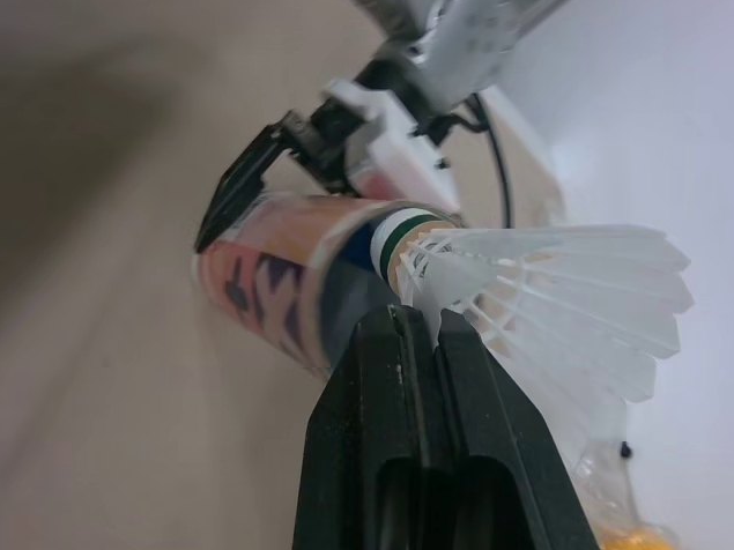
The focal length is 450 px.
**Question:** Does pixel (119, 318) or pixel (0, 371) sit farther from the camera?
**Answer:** The farther one is pixel (119, 318).

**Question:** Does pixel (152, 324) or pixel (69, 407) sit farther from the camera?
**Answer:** The farther one is pixel (152, 324).

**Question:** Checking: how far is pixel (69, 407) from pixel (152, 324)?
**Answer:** Best guess: 5.0 centimetres.

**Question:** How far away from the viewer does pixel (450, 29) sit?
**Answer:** It's about 22.4 centimetres away.

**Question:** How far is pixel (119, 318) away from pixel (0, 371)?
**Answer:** Straight line: 4.9 centimetres.

